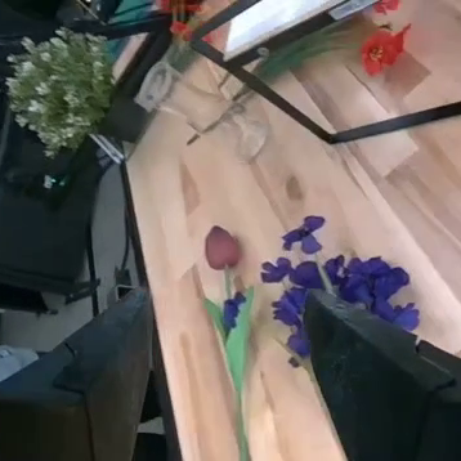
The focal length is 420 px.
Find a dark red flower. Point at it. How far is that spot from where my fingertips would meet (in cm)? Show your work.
Where the fingertips would meet: pixel (235, 303), depth ≈ 10.9 cm
Dark red flower: pixel (222, 249), depth ≈ 45.6 cm
Forward = object depth − fingertip depth = 45.6 − 10.9 = 34.7 cm
Right of the fingertips ≈ 1.9 cm
Down from the fingertips ≈ 0.0 cm
Total distance = √(forward² + right² + down²) = √(34.7² + 1.9² + 0.0²) = 34.8 cm
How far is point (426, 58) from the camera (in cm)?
34.4
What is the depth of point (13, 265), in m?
2.426
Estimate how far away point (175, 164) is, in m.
0.614
